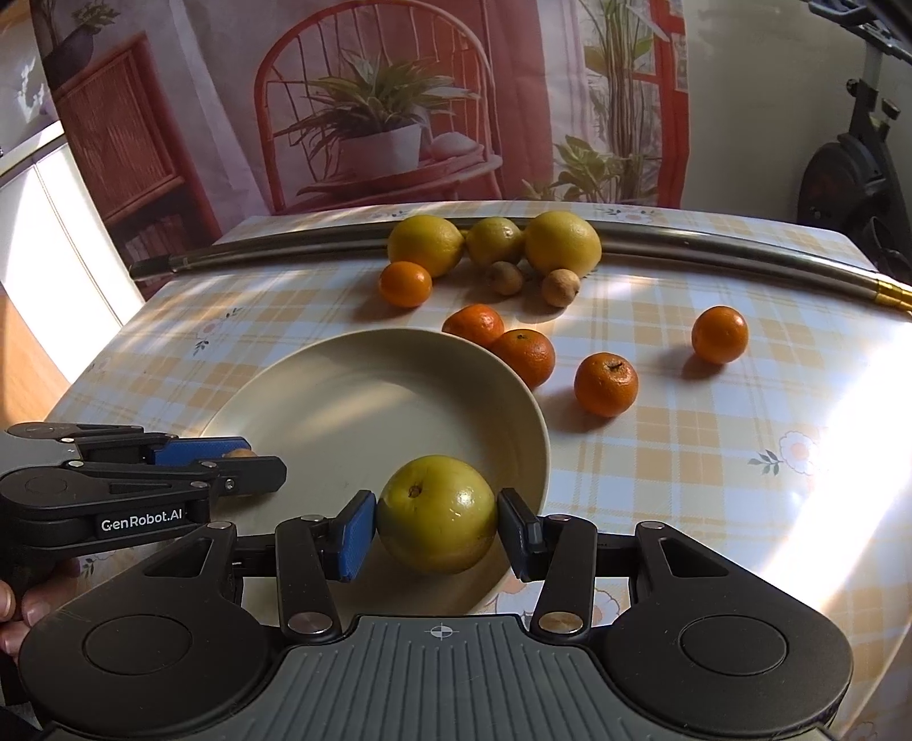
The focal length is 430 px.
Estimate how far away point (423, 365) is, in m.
0.256
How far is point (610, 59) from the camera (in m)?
0.587
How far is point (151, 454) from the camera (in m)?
0.186
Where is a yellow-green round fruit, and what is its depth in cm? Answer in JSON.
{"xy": [438, 513], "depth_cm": 12.2}
